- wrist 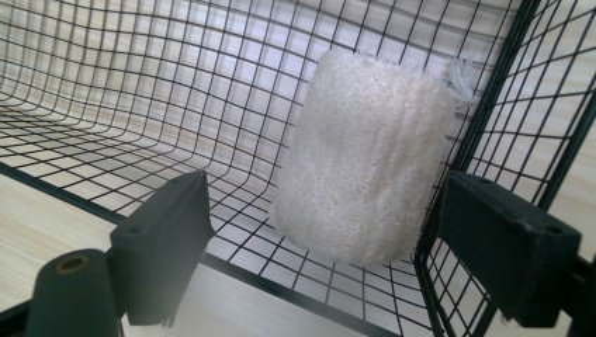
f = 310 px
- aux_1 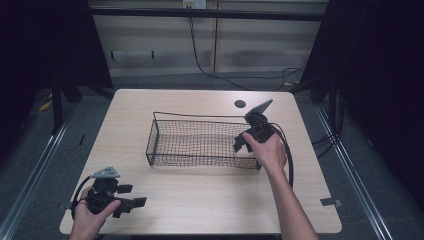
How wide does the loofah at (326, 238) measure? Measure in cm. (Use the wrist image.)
6.2 cm.

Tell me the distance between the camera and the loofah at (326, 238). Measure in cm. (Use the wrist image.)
11.3 cm.

